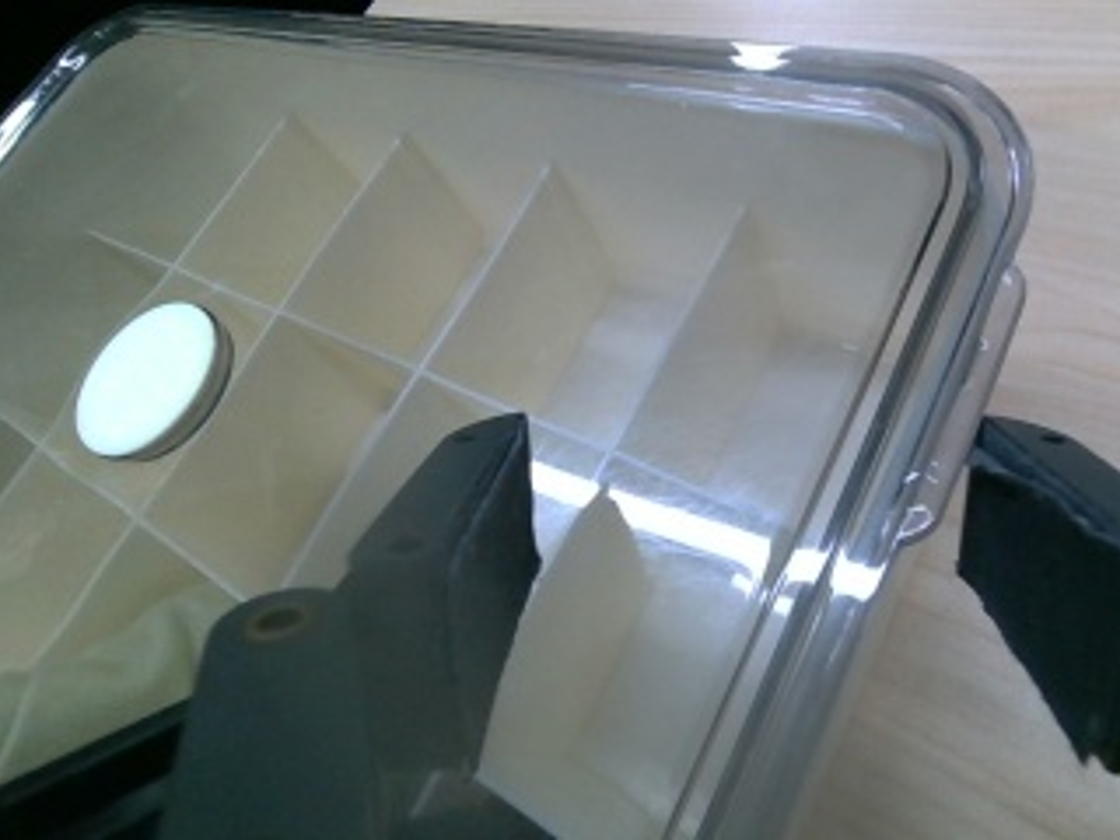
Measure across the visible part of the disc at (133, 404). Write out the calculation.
True size ≈ 3.4 cm
Edge pixels: (89, 449), (215, 323)
Size in the image = sqrt((215 - 89)^2 + (449 - 323)^2) = 178 px
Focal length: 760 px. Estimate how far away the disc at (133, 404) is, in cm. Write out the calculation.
Distance from the camera = focal length * true size / size in the image = 760 * 3.4 / 178 = 14.5 cm
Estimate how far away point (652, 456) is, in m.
0.165
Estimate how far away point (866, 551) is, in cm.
9.7
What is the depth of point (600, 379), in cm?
21.6
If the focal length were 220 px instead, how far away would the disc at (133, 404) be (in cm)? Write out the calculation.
Distance from the camera = focal length * true size / size in the image = 220 * 3.4 / 178 = 4.2 cm
